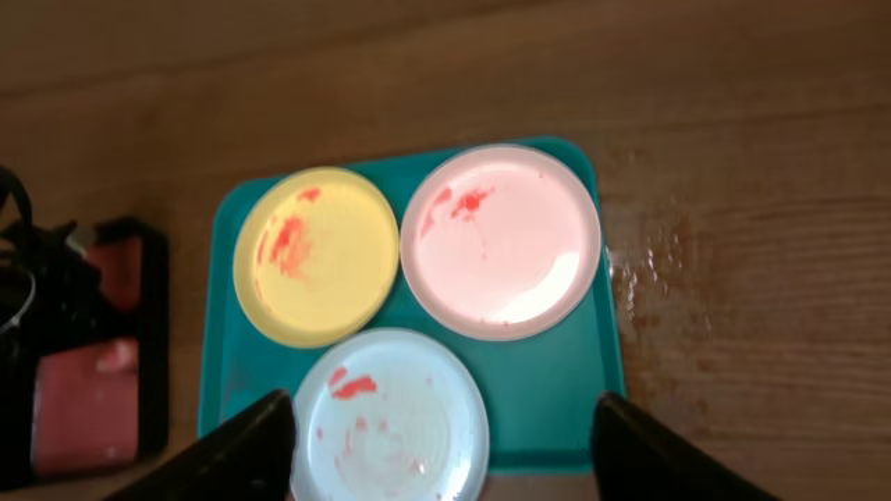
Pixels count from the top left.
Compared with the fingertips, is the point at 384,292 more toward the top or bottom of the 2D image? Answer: top
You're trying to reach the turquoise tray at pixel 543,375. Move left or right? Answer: right
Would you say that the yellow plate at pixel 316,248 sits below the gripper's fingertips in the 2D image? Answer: no
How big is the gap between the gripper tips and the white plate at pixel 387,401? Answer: around 344 mm
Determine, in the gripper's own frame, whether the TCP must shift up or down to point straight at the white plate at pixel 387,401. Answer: down
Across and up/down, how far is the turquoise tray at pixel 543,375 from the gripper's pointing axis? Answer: right: 89 mm, down: 197 mm
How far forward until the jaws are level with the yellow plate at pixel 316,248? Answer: around 364 mm
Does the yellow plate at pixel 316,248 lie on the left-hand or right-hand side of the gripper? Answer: left
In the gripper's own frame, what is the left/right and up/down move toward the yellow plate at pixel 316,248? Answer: left: 135 mm, down: 128 mm
